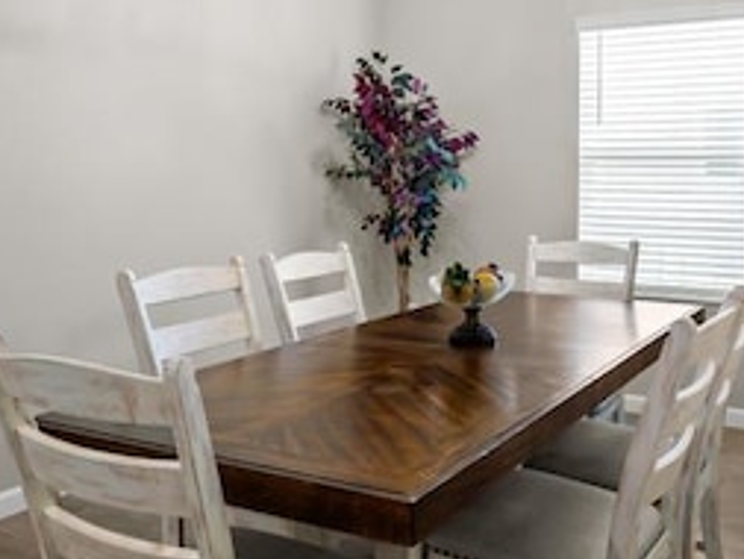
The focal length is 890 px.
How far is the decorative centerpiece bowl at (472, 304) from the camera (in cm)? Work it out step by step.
Edges: (462, 262), (462, 348)
Real span ≈ 23.4 cm
Span in pixels = 348 - 262 = 86 px
Depth = focal length · real span / span in pixels = 890 · 23.4 / 86 = 242.2 cm
